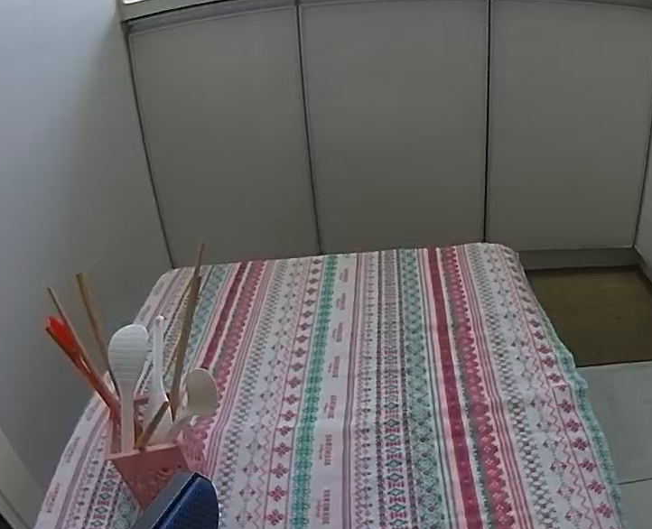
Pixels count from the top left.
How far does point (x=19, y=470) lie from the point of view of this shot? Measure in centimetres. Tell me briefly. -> About 58.1 centimeters.
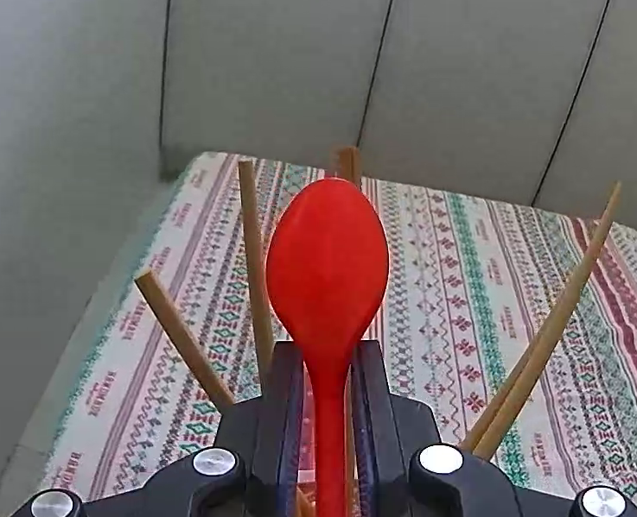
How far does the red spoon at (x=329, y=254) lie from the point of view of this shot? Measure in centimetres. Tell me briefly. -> About 12.7 centimeters.
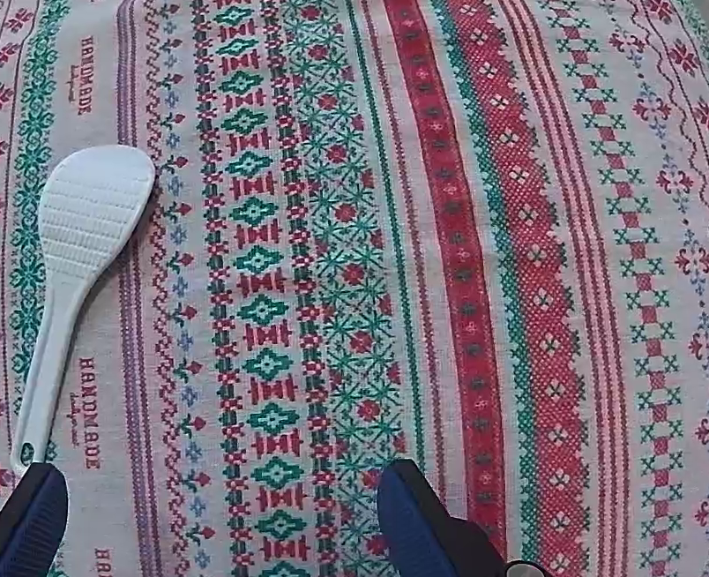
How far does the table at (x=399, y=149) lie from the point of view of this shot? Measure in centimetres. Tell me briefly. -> About 19.0 centimeters.
